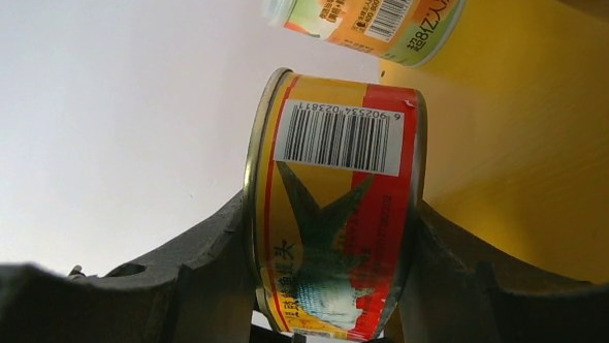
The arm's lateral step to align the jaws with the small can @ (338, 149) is 0.3 cm right.
